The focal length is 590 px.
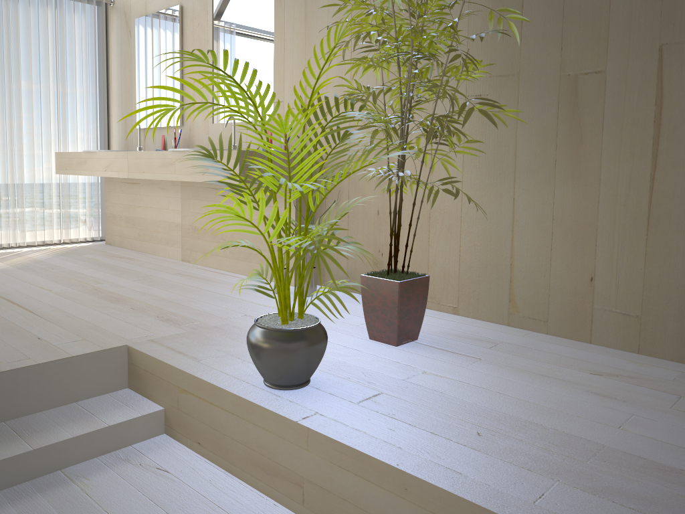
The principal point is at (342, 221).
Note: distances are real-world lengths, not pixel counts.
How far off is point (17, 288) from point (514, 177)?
2682 mm

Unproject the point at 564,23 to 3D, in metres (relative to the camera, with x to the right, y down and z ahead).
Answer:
(0.91, -0.81, 2.41)

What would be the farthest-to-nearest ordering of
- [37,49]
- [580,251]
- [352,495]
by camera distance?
[37,49] > [580,251] > [352,495]

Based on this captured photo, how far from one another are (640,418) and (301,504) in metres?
0.99

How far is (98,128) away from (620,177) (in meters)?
4.26

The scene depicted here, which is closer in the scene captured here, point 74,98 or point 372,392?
point 372,392

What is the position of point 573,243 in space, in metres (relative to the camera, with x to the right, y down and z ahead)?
(0.95, 0.09, 2.44)

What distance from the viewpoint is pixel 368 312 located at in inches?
93.8

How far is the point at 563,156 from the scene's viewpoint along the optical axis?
2.45m

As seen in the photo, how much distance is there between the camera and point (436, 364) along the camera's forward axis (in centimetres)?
212

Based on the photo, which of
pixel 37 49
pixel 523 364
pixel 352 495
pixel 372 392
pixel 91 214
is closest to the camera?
pixel 352 495

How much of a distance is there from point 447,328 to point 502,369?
523 millimetres

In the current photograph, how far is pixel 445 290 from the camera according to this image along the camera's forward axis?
9.44 feet

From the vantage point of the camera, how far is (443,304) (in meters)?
2.89

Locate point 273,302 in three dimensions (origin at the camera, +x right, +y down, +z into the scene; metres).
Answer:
(-0.36, 0.41, 3.04)

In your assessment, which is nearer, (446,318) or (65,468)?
(65,468)

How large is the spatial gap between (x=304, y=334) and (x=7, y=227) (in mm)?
3729

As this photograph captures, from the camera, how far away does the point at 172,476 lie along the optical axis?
1.83 meters

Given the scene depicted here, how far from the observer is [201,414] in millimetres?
1947

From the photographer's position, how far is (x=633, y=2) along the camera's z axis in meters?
2.23

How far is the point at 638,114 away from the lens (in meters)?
2.24

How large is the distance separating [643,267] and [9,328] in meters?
2.57

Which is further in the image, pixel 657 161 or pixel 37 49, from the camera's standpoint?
pixel 37 49
